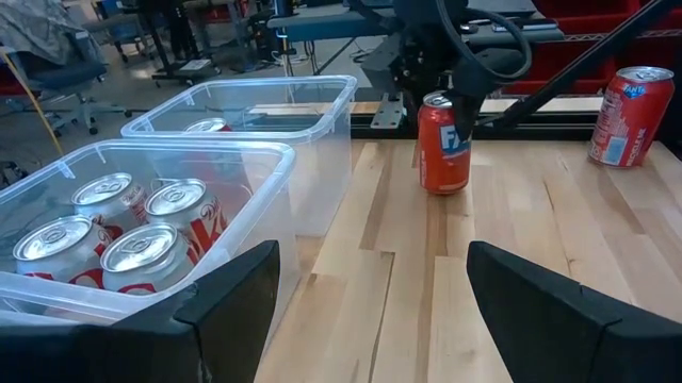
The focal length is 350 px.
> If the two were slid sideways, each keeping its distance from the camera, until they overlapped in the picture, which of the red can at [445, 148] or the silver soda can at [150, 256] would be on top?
The silver soda can
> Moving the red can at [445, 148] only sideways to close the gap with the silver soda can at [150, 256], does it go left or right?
Left
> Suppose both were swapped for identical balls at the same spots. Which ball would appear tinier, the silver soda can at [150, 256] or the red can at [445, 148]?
The red can
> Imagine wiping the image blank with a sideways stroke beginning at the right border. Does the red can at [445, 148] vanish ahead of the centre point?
Yes
